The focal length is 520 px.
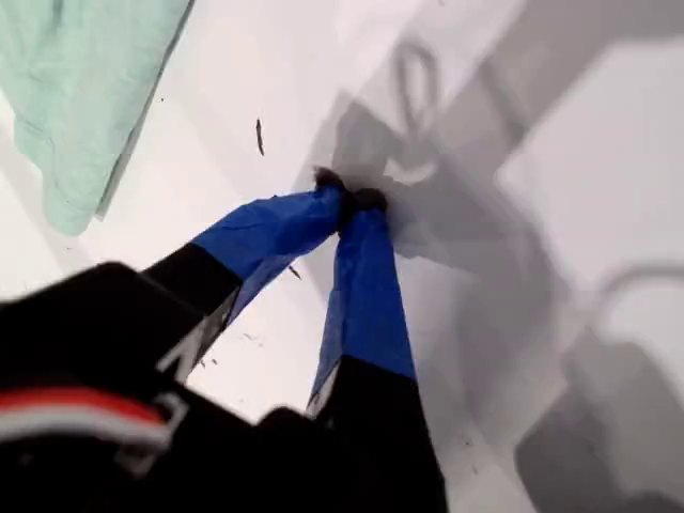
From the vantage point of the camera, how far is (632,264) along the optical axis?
0.10m

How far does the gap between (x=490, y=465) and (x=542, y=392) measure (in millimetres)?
35

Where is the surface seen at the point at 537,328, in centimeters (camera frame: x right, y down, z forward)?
(4.7, 1.7, 12.4)

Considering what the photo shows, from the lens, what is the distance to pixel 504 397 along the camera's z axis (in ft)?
0.45

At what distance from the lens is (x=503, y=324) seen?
0.13m

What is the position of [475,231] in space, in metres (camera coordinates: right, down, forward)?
(0.032, -0.006, 0.124)

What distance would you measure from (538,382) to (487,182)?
0.170ft

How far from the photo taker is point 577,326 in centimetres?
11.7

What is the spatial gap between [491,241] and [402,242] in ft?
0.08

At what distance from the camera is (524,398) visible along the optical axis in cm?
13.5

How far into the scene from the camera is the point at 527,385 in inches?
5.22

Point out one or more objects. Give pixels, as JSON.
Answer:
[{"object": "shirt", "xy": [86, 74]}]

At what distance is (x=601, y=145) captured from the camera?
3.91 inches

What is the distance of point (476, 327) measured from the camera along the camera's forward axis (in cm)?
13.5

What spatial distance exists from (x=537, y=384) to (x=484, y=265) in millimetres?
33
